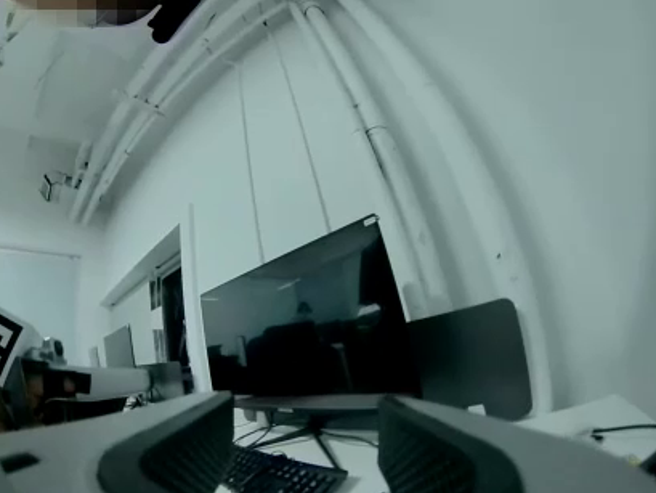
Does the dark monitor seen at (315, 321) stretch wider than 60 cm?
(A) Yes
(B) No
B
